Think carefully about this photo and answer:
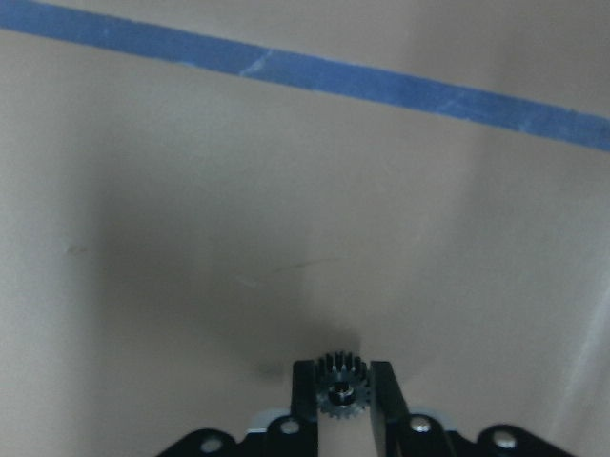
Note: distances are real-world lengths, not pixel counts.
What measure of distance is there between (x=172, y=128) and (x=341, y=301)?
0.09 m

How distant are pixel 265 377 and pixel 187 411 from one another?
0.122ft

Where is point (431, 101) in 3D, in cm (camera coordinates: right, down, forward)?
(3.8, -4.2, 14.4)

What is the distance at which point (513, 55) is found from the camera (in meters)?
0.14

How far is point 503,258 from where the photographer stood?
16.1 centimetres

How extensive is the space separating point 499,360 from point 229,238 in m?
0.12

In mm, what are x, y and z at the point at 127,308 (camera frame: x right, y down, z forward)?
(-71, 30, 170)

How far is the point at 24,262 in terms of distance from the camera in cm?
16.4

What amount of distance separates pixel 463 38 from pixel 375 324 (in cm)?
10.3

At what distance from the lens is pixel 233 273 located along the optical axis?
16.4cm

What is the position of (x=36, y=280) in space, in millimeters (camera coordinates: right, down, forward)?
(-103, 19, 166)

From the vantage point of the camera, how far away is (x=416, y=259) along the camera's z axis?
161 mm

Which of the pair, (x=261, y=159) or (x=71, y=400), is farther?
(x=71, y=400)

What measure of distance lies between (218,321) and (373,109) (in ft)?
0.32

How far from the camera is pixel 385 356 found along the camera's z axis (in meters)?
0.17

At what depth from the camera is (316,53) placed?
5.50 inches

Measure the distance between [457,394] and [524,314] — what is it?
42 millimetres

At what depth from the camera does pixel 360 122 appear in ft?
0.48

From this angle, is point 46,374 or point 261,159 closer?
point 261,159

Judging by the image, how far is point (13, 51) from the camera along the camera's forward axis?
14.1 cm
